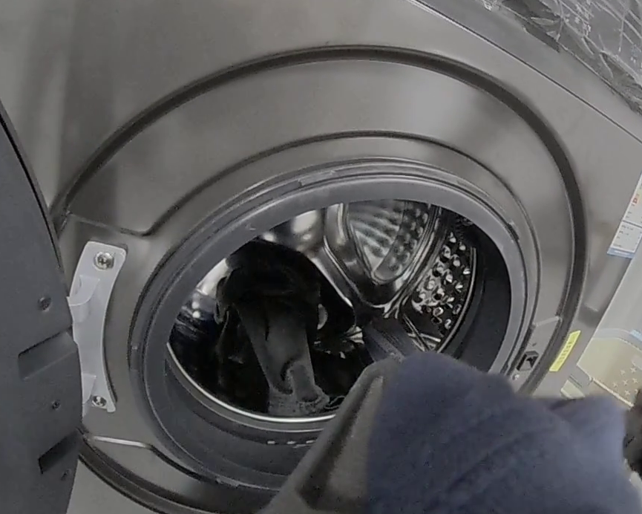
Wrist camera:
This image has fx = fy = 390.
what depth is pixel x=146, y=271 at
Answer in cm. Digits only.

23.0

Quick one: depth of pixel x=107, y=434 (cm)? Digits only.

28.6

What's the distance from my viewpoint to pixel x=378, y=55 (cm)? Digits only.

19.1

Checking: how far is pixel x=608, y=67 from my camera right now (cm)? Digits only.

21.6

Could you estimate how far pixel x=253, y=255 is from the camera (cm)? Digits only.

52.9

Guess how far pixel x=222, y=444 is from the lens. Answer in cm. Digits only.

34.4

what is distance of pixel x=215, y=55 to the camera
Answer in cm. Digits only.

17.4

